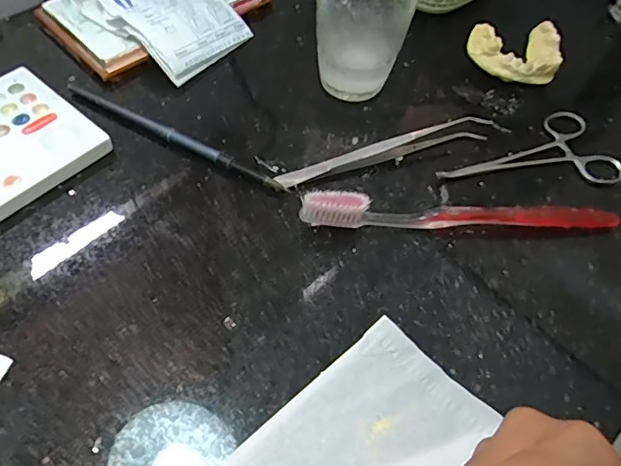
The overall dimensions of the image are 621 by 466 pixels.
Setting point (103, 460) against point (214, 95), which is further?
point (214, 95)

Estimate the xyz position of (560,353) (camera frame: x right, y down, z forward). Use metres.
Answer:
(0.128, 0.062, 0.273)

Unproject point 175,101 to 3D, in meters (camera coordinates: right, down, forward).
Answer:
(-0.092, -0.090, 0.356)

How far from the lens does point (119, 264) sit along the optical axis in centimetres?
28.1

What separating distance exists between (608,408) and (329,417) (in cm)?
13.5

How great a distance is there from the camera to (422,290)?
0.287m

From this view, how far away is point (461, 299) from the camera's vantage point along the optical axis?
28.6 cm

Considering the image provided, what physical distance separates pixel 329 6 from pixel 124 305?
208mm

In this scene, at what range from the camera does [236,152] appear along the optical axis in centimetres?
33.5

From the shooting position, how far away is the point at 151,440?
9.10 inches

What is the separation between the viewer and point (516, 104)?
14.87 inches

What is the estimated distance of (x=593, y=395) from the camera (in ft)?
0.856

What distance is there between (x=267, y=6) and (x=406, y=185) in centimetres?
20.2

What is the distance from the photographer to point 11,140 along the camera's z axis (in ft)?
1.022

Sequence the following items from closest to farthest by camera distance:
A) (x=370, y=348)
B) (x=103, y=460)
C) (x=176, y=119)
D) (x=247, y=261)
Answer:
(x=103, y=460) → (x=370, y=348) → (x=247, y=261) → (x=176, y=119)

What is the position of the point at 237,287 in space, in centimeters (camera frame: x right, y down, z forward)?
(-3.9, 2.9, 28.0)

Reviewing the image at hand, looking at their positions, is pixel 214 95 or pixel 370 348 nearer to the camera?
pixel 370 348

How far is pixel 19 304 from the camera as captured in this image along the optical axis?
26.2cm

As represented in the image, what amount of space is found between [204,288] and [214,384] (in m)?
0.053

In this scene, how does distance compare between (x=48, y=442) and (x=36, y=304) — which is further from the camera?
(x=36, y=304)

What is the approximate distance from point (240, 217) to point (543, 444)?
195 mm

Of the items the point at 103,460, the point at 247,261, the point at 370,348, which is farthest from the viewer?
the point at 247,261

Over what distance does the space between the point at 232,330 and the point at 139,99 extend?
185 millimetres
